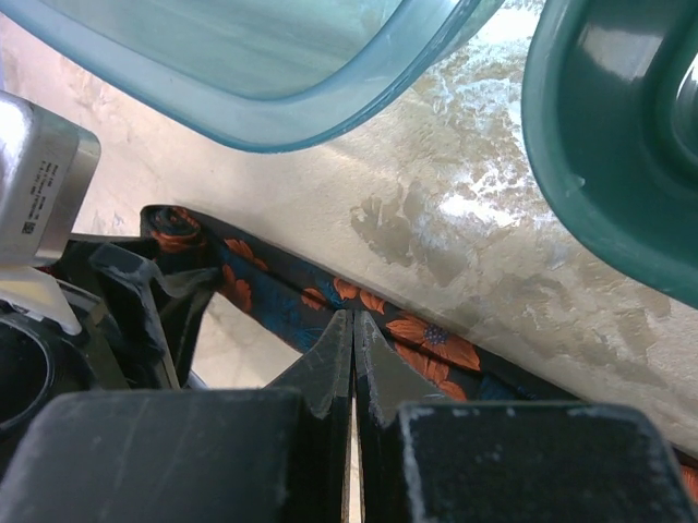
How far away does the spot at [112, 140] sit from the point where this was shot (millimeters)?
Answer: about 335 millimeters
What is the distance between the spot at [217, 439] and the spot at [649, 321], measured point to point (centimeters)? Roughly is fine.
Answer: about 15 centimeters
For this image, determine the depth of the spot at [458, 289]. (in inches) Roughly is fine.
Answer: about 7 inches
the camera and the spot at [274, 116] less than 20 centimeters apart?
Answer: yes
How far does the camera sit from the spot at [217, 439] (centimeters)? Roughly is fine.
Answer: about 3 centimeters
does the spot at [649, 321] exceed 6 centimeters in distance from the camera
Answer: yes
